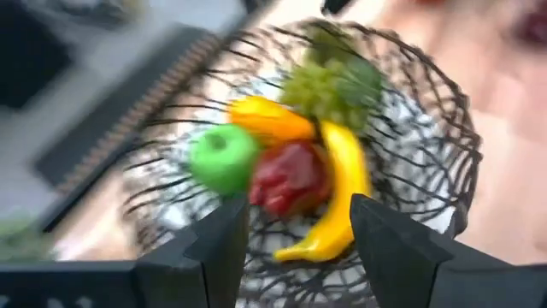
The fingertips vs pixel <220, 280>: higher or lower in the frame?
higher
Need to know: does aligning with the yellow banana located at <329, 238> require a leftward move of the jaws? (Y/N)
N
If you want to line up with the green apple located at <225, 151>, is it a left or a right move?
left
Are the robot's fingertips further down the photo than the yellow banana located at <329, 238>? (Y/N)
N
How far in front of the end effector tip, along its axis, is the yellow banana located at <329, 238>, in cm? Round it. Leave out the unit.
12
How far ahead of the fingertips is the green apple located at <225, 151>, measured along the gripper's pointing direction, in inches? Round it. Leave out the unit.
7
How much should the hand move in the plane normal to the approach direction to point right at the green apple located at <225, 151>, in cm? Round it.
6 to the left, 4 down
